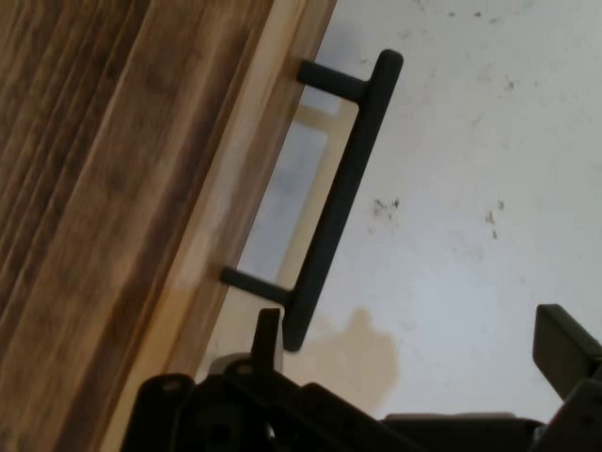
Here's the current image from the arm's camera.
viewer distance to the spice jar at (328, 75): No spice jar visible
